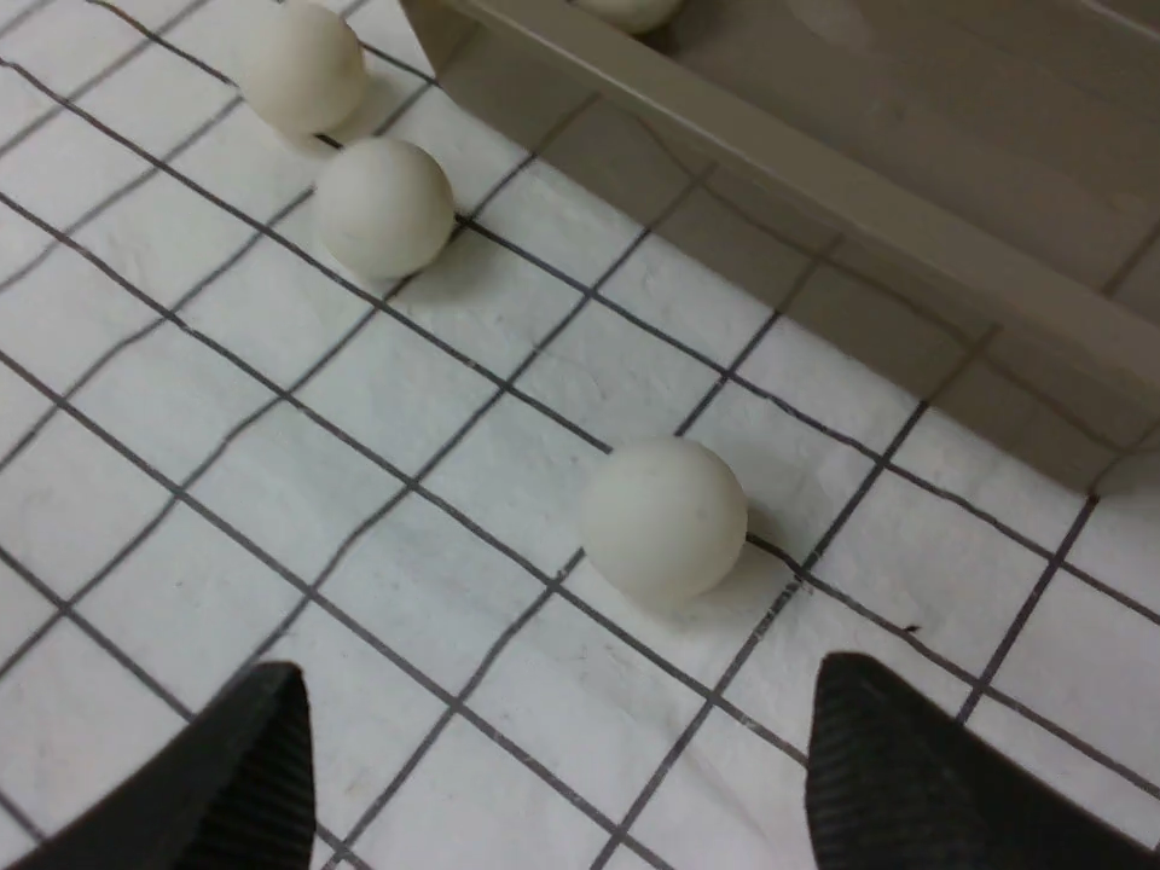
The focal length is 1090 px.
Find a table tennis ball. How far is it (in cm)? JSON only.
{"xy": [665, 505], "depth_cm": 24.9}
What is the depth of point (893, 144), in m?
0.352
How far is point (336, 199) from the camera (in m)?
0.309
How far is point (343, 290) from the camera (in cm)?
33.1
